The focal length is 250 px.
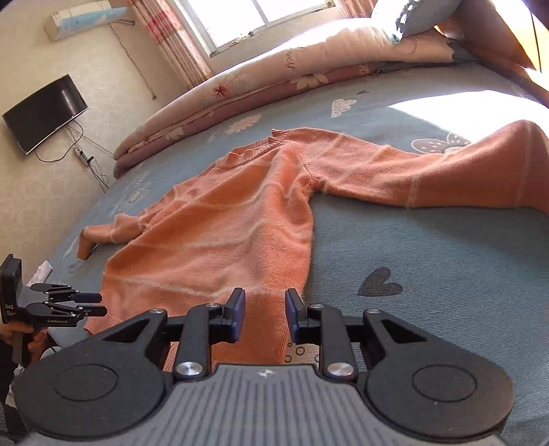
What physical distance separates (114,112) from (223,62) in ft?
4.039

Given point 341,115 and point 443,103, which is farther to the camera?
point 341,115

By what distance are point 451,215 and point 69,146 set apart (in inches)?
94.13

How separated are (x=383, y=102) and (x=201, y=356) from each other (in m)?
0.633

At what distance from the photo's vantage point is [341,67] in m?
0.745

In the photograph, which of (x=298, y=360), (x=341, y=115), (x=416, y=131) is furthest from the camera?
(x=341, y=115)

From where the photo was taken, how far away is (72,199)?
161.2 centimetres

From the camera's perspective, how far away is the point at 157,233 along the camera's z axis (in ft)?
1.491

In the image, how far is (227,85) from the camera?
0.916 meters

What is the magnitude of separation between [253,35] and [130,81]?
1.359 meters

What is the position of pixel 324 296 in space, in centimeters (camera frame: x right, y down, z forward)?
(5.8, 5.9, 24.4)

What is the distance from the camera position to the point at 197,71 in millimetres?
2223

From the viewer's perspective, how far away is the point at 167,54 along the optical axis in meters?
2.115

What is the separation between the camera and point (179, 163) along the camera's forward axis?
853 mm

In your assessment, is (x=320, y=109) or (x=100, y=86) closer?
(x=320, y=109)

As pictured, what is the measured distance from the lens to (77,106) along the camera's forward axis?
5.002ft

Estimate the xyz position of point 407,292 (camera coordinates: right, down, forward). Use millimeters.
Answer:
(127, 50, 201)

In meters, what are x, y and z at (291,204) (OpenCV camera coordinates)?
(0.034, -0.041, 0.332)

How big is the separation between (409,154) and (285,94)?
2.360 feet

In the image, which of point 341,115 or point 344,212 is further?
point 341,115

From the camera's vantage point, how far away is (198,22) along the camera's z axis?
1.962m

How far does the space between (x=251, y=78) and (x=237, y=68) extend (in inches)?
4.18

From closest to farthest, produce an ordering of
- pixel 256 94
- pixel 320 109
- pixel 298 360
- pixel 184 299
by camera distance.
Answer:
pixel 298 360, pixel 184 299, pixel 320 109, pixel 256 94
